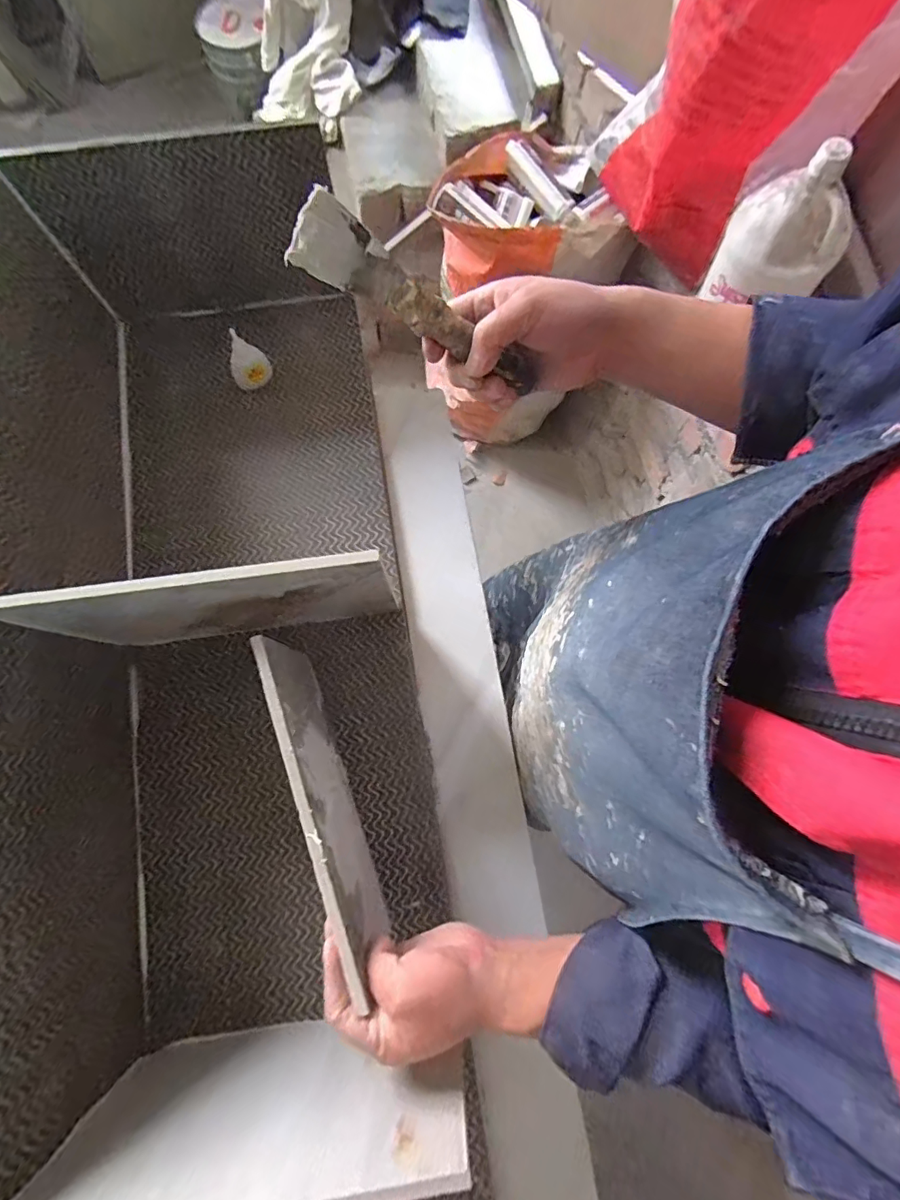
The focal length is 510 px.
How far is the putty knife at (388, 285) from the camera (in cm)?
36.2
